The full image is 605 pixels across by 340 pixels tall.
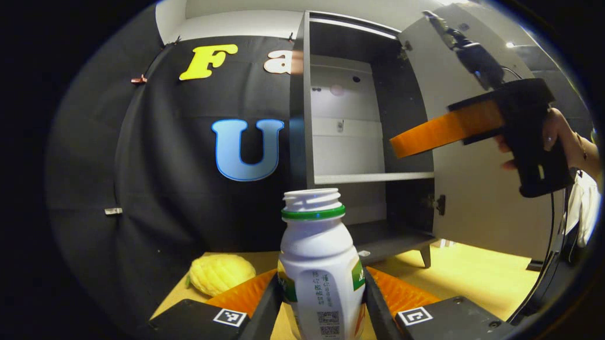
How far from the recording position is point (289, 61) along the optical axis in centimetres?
87.0

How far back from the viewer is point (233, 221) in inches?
28.51

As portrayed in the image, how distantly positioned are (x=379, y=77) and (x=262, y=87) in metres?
0.538

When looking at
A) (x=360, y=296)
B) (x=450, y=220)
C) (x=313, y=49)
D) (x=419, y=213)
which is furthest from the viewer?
(x=313, y=49)

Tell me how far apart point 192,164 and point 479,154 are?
0.958 meters

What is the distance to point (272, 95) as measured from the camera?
82.3cm

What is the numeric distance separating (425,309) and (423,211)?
0.502 meters

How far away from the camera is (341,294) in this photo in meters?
0.082

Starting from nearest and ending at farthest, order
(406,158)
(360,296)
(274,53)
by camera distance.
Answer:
(360,296)
(406,158)
(274,53)

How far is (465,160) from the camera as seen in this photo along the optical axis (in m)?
0.309

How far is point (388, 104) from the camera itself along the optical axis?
2.067 ft

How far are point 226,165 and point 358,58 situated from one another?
0.792m

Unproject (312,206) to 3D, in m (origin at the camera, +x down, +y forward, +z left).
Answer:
(0.023, 0.101, -0.005)

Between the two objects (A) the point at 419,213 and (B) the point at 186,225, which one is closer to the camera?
(A) the point at 419,213

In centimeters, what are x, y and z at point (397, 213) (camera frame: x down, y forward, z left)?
(17.0, 58.0, -33.2)

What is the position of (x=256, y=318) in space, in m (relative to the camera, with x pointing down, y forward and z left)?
(0.085, 0.065, 0.027)

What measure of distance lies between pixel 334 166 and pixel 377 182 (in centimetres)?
17.5

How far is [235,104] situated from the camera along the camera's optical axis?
0.776m

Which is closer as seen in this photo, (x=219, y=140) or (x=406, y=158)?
(x=406, y=158)

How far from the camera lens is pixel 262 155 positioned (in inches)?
30.76

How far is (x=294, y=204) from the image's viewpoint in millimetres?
103

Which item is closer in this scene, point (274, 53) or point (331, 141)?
point (331, 141)

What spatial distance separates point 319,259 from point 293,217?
0.030 m
